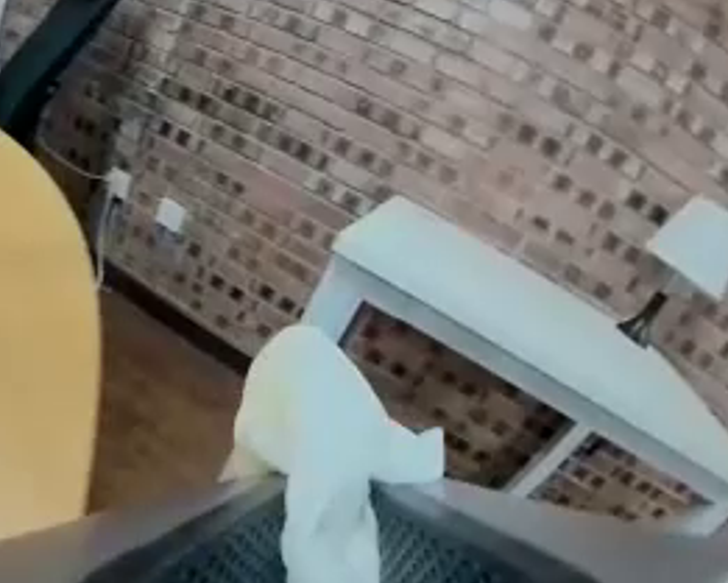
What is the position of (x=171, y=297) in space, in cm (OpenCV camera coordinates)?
(-65.6, 2.5, 135.1)

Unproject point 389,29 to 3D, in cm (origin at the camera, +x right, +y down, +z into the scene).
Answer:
(7.7, -67.6, 97.8)

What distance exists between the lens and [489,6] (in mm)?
914

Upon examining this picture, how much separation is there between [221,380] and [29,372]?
4.056 feet

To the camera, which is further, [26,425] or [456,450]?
[456,450]

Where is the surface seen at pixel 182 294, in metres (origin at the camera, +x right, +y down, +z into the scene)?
(-0.608, 0.015, 1.338)

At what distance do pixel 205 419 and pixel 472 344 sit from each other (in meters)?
0.904

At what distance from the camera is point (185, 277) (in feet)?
4.323

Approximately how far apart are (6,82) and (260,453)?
1.327 m

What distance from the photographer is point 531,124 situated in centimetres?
98.3

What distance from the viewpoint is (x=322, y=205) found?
1.155 meters

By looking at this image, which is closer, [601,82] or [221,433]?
[601,82]

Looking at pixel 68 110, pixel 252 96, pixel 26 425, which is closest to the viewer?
pixel 26 425

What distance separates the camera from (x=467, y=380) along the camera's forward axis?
1.230 m

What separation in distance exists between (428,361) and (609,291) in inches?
21.10

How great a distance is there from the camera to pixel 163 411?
1.104 metres

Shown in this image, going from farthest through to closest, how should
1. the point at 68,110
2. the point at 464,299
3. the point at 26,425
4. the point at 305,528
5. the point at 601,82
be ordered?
the point at 68,110 > the point at 601,82 > the point at 464,299 > the point at 26,425 > the point at 305,528

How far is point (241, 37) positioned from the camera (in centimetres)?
105.3

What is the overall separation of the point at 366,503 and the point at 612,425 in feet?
1.998

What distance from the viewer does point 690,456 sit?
0.556m

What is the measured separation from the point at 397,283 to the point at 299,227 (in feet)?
2.272

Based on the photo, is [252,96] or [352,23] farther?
[252,96]

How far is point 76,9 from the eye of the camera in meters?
0.787
